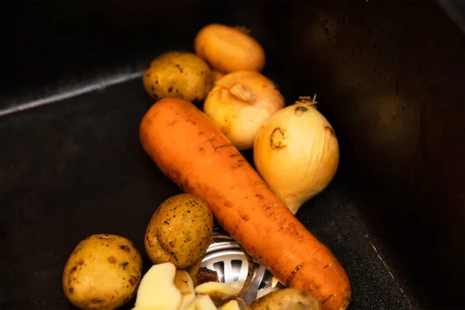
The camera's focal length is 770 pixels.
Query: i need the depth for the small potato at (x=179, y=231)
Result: 0.572 m.
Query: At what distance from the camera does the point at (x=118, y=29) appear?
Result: 0.737 m.
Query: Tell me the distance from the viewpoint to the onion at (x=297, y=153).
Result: 0.615 m.
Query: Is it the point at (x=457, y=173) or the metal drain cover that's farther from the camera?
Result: The metal drain cover.
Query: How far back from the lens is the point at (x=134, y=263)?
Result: 0.579 m.
